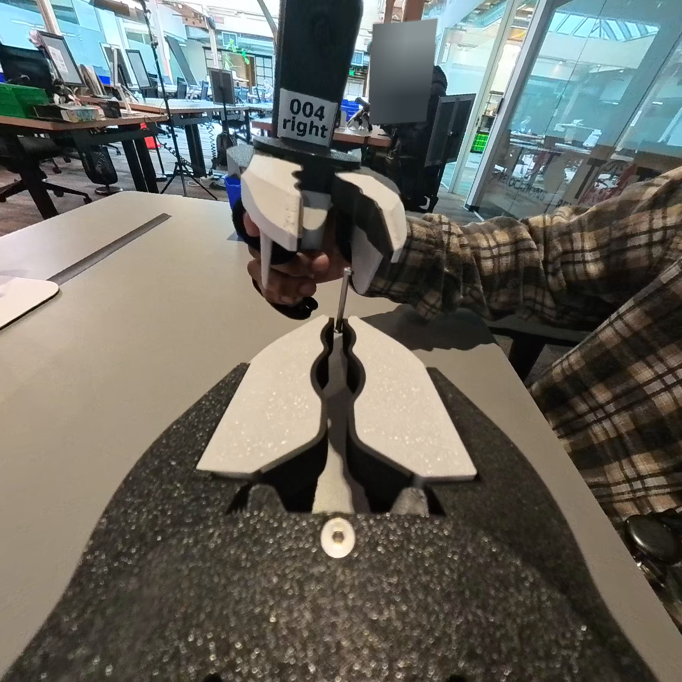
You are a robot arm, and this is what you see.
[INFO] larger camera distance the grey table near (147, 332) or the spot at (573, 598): the grey table near (147, 332)
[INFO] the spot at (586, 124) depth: 2.301 meters
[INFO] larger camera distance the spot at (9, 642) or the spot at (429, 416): the spot at (9, 642)
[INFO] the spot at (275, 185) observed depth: 0.117 meters
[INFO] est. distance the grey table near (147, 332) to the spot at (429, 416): 0.347 meters
